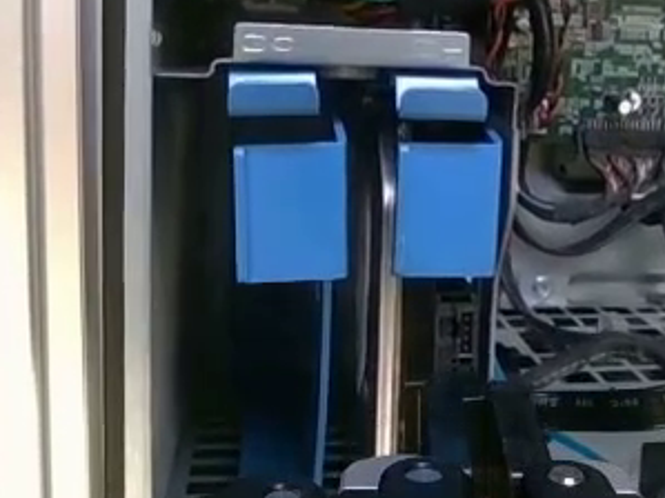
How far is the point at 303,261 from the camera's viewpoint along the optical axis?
167 mm

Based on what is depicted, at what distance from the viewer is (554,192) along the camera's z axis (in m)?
0.314

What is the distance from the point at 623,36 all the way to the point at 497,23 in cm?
7.9

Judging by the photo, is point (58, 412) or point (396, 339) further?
point (58, 412)

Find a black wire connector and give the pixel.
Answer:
(472, 414)

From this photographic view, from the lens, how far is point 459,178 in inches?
6.55

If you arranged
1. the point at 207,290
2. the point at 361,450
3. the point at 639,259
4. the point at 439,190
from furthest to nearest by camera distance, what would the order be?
the point at 639,259 > the point at 207,290 > the point at 361,450 > the point at 439,190

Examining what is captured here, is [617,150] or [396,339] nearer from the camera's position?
[396,339]

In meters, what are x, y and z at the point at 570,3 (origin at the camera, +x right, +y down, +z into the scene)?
(0.083, -0.085, 0.295)

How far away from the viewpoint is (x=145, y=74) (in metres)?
0.147

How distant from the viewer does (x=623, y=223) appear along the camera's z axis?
0.314 metres

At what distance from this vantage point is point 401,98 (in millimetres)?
159

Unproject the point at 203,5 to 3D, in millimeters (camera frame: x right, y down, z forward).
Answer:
(-27, -50, 180)

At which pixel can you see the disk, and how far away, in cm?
(450, 207), 16.7 cm

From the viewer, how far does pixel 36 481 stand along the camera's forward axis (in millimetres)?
333

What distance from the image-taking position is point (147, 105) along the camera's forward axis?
148 millimetres

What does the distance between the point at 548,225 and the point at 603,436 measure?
96 millimetres

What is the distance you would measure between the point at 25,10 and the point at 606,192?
21.1 cm

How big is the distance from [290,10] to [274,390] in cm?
9.5
